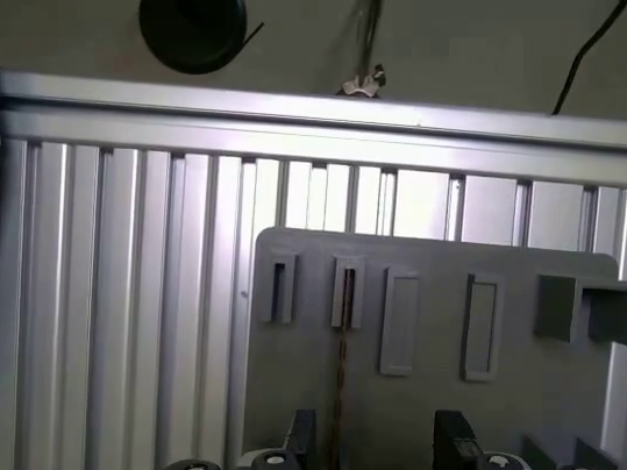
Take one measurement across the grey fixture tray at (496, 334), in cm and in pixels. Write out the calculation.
Actual size ~ 20.6 cm
Edge pixels: (246, 380), (602, 408)
Size in the image = sqrt((602 - 246)**2 + (408 - 380)**2) = 357 px
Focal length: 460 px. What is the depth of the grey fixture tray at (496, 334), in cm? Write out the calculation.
Depth = focal length * actual size / size in the image = 460 * 20.6 / 357 = 26.5 cm
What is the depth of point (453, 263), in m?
0.256
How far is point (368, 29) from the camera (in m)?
1.045
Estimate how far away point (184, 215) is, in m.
0.259
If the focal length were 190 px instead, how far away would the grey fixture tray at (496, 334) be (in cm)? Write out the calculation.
Depth = focal length * actual size / size in the image = 190 * 20.6 / 357 = 11.0 cm
